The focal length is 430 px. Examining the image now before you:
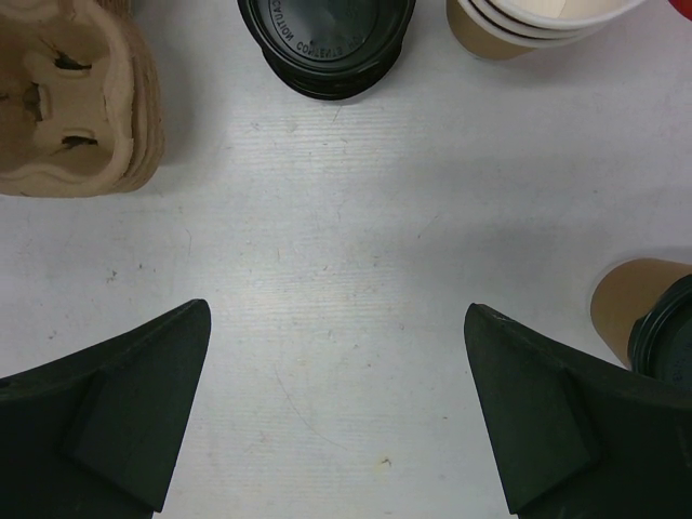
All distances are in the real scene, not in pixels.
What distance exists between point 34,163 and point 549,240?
33.2 centimetres

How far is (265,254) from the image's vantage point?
0.315 m

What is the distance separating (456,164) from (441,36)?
82 mm

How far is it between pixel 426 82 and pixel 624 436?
0.255m

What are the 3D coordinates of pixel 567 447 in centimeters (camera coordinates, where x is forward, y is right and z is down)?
(8.2, 4.4, 3.7)

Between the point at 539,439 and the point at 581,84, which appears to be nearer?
the point at 539,439

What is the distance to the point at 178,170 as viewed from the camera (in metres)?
0.307

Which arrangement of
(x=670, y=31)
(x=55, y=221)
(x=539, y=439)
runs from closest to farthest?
(x=539, y=439) → (x=670, y=31) → (x=55, y=221)

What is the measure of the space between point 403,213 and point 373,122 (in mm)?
65

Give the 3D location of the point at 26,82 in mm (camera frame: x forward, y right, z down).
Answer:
(256, -193, -107)

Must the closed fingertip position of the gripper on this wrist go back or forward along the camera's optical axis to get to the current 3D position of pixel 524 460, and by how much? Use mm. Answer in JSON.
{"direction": "back", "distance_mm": 49}

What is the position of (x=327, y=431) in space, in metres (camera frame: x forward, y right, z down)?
(0.342, -0.013, 0.140)

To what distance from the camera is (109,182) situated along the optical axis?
0.238 meters

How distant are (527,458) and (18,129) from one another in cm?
31.4

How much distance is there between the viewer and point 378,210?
0.982ft

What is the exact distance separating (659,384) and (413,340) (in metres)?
0.242

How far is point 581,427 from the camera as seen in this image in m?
0.077

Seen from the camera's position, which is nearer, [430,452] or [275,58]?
[275,58]

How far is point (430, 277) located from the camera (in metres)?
0.306

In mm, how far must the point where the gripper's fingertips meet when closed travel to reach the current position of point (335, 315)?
172

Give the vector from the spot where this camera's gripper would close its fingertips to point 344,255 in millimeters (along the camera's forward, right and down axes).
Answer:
(160, 3, -20)

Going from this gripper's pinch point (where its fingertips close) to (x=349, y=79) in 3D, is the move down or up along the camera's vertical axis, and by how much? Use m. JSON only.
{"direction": "up", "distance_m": 0.116}

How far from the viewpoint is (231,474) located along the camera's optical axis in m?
0.361

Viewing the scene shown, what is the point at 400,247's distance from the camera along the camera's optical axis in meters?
0.303

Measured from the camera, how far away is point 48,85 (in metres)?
0.260

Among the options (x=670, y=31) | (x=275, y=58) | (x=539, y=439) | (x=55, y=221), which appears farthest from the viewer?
(x=55, y=221)

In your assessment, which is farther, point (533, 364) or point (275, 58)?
point (275, 58)
